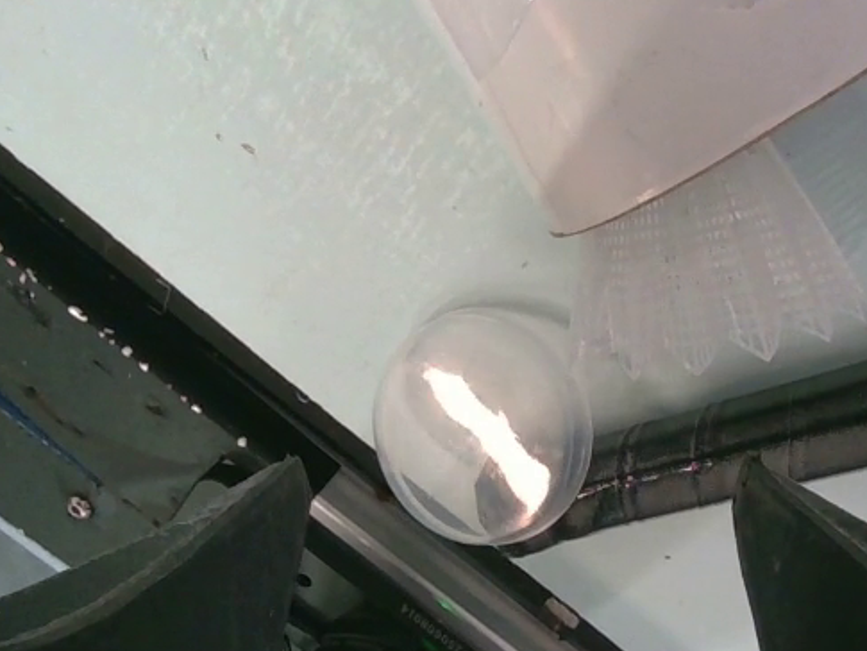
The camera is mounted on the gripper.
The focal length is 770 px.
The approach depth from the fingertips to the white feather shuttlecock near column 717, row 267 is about 6.3 cm.
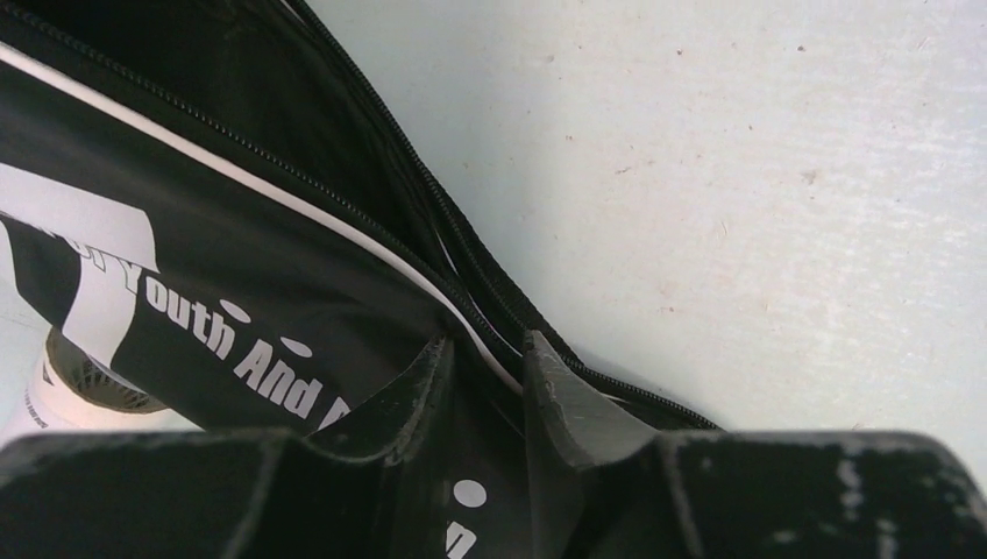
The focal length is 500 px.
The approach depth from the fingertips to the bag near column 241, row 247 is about 3.1 cm.
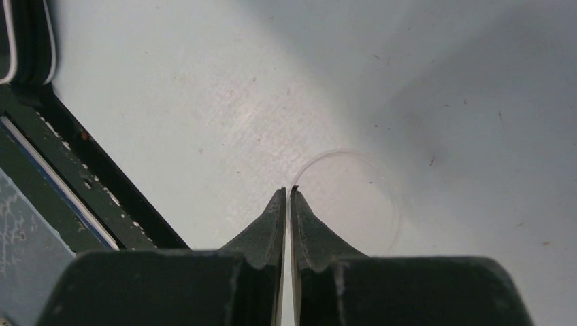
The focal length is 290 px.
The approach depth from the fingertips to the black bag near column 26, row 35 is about 15.6 cm.
